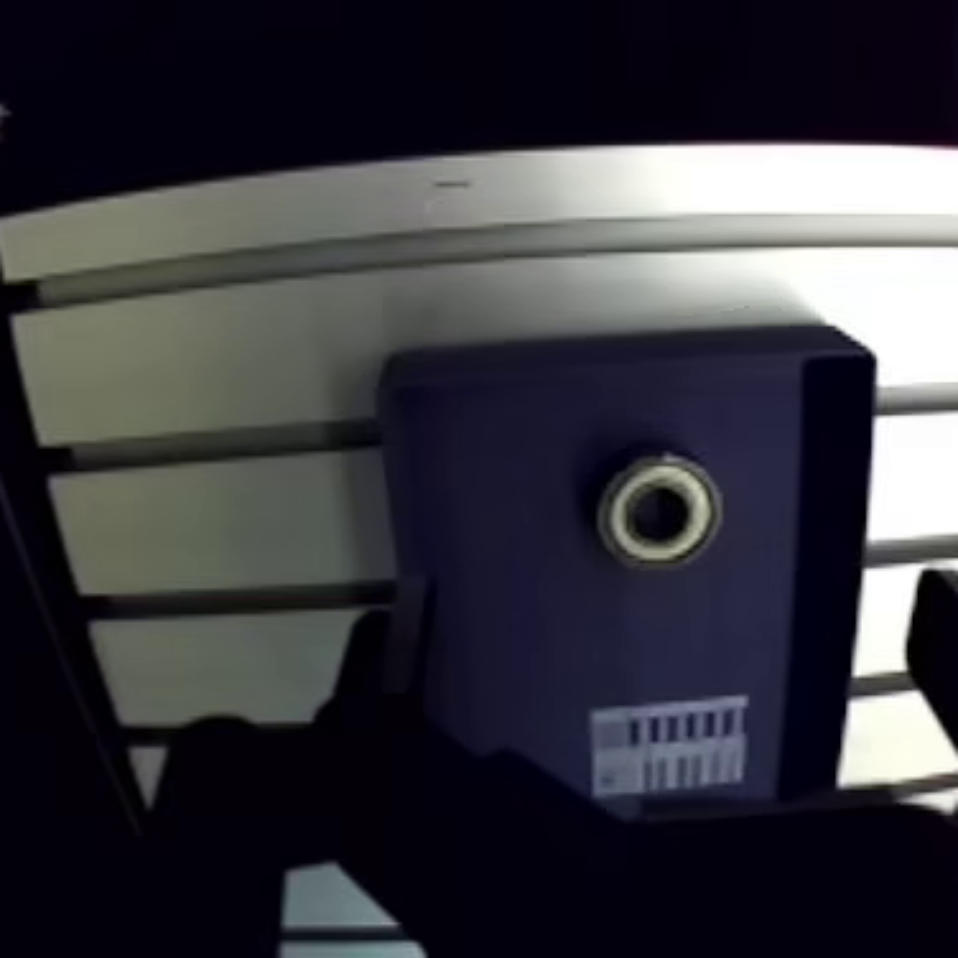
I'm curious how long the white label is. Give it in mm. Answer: around 51 millimeters
